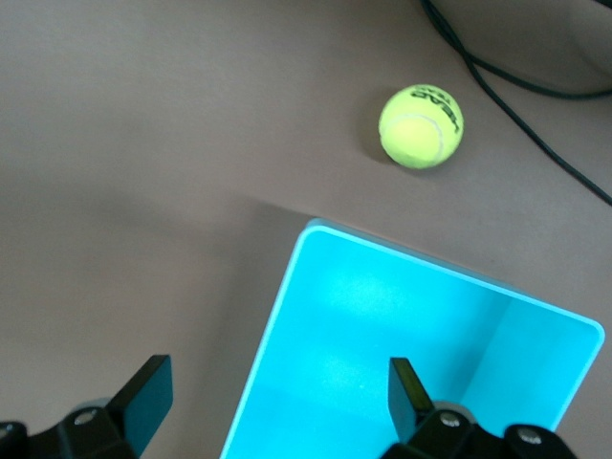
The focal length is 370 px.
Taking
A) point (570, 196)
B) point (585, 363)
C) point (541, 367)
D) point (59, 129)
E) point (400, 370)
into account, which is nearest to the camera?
point (400, 370)

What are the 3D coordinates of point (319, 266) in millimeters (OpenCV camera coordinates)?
(11, 34, 363)

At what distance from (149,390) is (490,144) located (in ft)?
1.12

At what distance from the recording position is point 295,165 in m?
0.34

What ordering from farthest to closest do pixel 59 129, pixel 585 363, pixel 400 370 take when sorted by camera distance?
pixel 59 129
pixel 585 363
pixel 400 370

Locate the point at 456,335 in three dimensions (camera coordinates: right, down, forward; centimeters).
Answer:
(15.3, 10.7, 38.0)

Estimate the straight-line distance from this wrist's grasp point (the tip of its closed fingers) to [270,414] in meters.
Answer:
0.27

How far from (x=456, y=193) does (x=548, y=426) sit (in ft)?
0.68

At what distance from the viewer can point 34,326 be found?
36.7 cm

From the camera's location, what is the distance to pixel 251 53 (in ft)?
1.06

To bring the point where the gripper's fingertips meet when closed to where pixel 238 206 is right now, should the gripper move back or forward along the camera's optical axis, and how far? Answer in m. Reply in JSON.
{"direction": "forward", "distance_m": 0.186}

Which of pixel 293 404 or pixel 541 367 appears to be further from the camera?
pixel 293 404

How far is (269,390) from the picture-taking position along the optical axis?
38.7cm

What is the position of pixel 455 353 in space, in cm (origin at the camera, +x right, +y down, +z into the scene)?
(15.4, 12.8, 38.4)

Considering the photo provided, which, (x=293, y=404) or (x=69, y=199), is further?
(x=293, y=404)

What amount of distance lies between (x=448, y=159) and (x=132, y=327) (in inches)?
13.83

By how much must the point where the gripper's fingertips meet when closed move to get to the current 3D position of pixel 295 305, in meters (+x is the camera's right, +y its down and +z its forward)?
(-0.003, 0.014, 0.206)

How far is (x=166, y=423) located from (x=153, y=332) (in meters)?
0.10

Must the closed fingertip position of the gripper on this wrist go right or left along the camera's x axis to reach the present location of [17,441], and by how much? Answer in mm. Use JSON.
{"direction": "left", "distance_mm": 66}

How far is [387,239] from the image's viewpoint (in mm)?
360

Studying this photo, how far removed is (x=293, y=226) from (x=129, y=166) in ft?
0.53

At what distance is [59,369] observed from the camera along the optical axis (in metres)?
0.38

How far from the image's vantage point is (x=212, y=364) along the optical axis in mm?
380

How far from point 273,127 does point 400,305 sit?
0.700 ft

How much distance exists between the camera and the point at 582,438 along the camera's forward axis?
0.41 m

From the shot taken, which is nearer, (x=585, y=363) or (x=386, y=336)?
(x=585, y=363)

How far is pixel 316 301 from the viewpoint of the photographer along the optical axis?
37.0 centimetres
